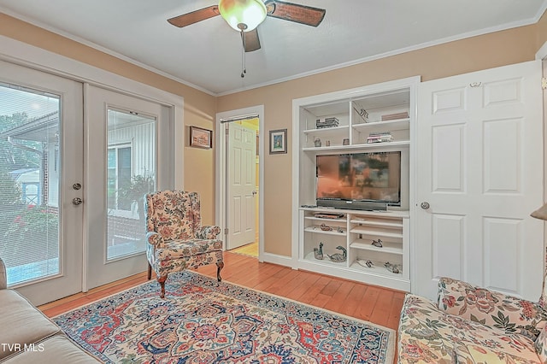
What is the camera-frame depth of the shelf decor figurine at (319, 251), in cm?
320.1
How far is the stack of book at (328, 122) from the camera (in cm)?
307.4
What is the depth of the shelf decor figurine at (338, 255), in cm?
307.0
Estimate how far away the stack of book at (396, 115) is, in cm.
266.8
